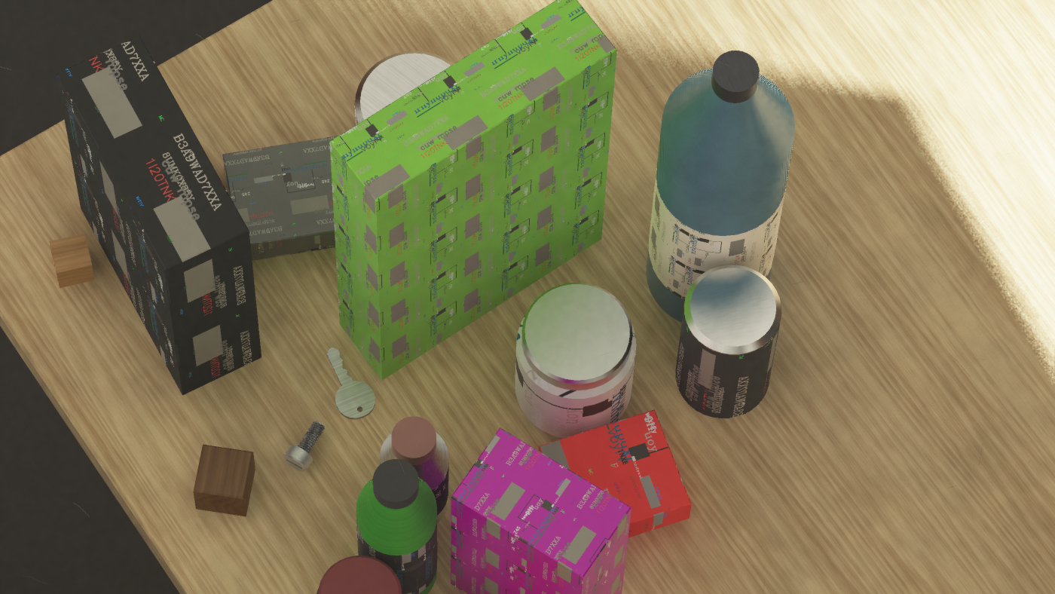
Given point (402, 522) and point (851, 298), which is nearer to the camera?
point (402, 522)

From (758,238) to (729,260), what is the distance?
0.027 meters

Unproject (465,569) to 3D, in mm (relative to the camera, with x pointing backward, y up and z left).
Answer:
(-2837, -184, 42)

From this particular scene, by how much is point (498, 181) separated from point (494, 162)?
0.108ft

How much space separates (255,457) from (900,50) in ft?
1.840

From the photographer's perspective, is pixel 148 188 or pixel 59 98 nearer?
pixel 148 188

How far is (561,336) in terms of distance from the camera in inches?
112.25

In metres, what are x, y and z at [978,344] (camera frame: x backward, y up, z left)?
(-2.962, -0.033, -0.317)

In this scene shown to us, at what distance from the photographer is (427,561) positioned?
2.820m

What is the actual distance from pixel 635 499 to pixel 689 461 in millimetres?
62

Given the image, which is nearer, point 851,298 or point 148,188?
point 148,188

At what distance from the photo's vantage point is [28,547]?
3585mm

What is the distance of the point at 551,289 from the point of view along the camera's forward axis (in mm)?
2866

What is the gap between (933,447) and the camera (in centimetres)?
292.9

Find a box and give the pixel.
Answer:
(472,185)

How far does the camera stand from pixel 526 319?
2.856 m

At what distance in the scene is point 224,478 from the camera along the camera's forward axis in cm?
287.2

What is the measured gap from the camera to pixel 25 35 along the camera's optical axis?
149.03 inches
